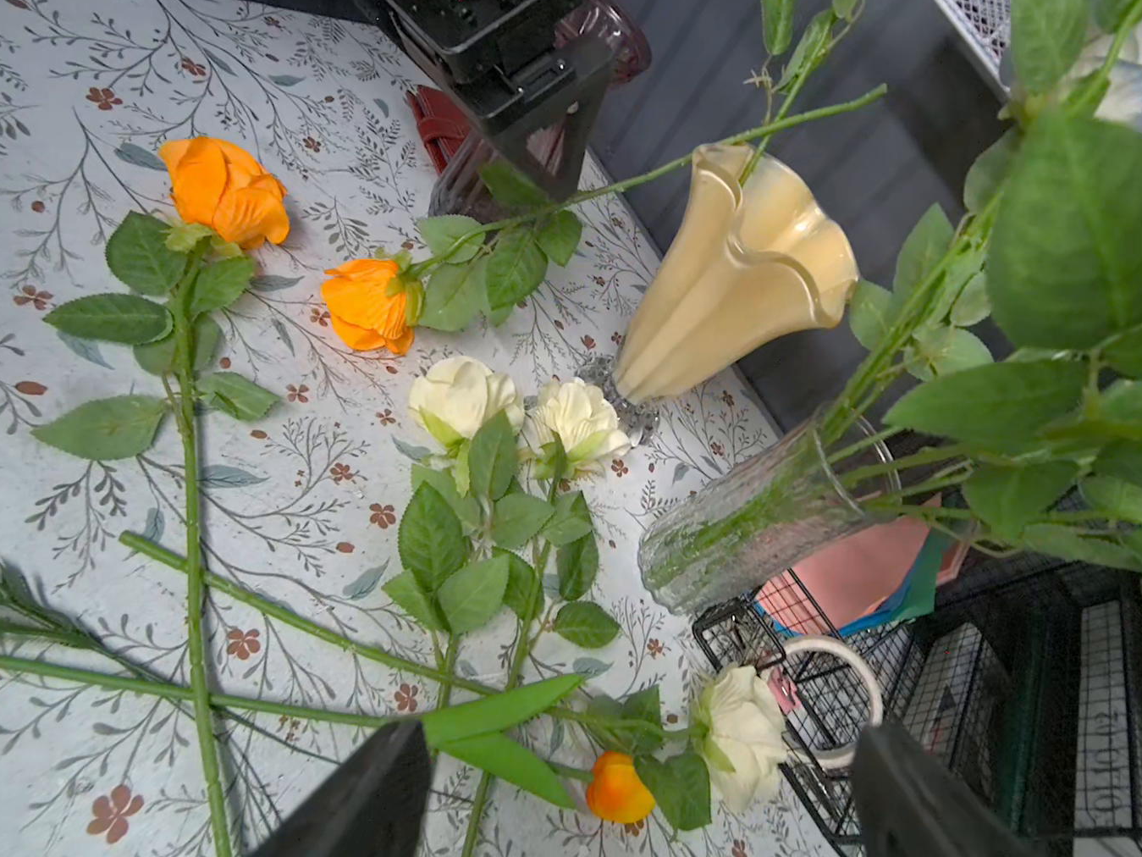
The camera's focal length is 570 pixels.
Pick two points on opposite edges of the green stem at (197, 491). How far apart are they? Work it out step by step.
Physical span ≈ 29.1 cm
Opposite edges: (187, 265), (213, 836)
Span in pixels = √((213 − 187)² + (836 − 265)²) = 572 px
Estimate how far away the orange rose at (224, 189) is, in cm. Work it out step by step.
Physical span ≈ 5.3 cm
Opposite edges: (206, 225), (244, 151)
Span in pixels = √((244 − 206)² + (225 − 151)²) = 83 px
Distance from the camera = focal length × physical span ÷ span in pixels = 570 × 5.3 ÷ 83 = 36.4 cm
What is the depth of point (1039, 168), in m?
0.118
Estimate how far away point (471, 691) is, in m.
0.346
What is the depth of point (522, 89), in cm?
23.5
